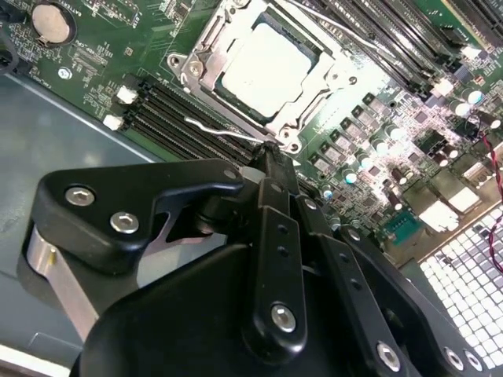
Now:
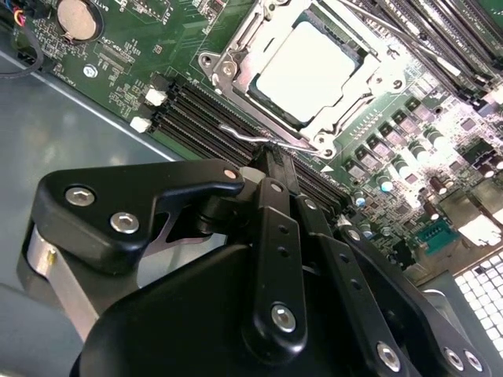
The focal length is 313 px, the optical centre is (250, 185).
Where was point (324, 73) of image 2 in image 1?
[283, 70]
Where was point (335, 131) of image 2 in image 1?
[299, 126]
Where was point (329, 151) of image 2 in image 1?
[295, 146]
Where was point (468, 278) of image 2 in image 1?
[431, 263]
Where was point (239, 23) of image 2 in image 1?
[203, 26]
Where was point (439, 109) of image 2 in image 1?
[393, 103]
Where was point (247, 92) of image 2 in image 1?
[214, 90]
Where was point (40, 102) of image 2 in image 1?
[15, 102]
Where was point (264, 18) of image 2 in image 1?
[226, 20]
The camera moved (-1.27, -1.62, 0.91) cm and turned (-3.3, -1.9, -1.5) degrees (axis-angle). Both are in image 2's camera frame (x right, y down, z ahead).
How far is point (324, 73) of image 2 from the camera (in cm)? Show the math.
In image 1: (283, 70)
Lens distortion: small
Corrected for the turn = (283, 70) rotated by (3.3, 1.9, 1.5) degrees = (298, 50)
Shift in x = 298 − 324 = -26 px
Pixels from centre = 298 − 250 = 48 px
Depth = (focal length × move right − pixels from centre × move ahead) ÷ shift = (313 × (-1.27) − 48 × 0.91) ÷ (-26) = (-397.51 − 43.68) ÷ (-26) = -441.19 ÷ (-26) = 17.0 cm
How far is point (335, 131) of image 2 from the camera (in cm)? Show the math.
In image 1: (299, 126)
Lens distortion: small
Corrected for the turn = (299, 126) rotated by (3.3, 1.9, 1.5) degrees = (312, 108)
Shift in x = 312 − 335 = -23 px
Pixels from centre = 312 − 250 = 62 px
Depth = (focal length × move right − pixels from centre × move ahead) ÷ shift = (313 × (-1.27) − 62 × 0.91) ÷ (-23) = (-397.51 − 56.42) ÷ (-23) = -453.93 ÷ (-23) = 19.7 cm
